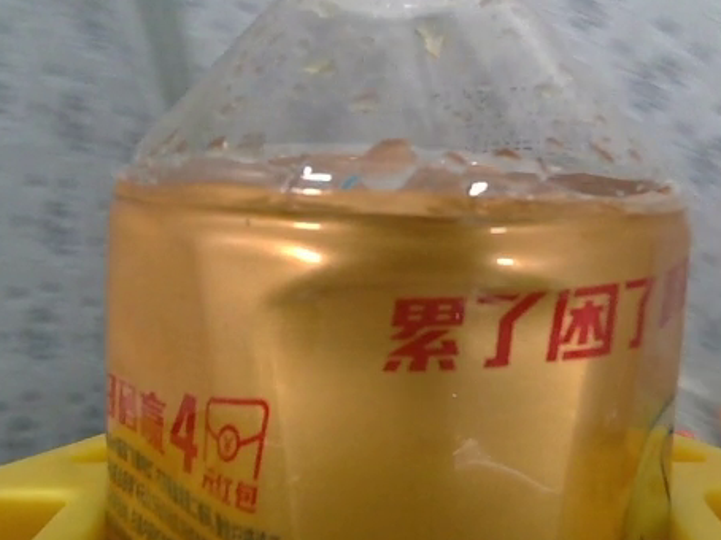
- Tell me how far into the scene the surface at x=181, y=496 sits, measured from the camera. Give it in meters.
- The depth is 0.061 meters.
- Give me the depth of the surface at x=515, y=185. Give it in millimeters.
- 61 millimeters, roughly.
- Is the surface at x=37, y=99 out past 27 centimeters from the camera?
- Yes
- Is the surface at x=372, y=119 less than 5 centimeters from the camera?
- No
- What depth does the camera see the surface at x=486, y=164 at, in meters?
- The surface at x=486, y=164 sits about 0.063 meters away.
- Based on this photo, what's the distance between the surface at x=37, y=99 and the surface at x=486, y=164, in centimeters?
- approx 49.2 centimeters
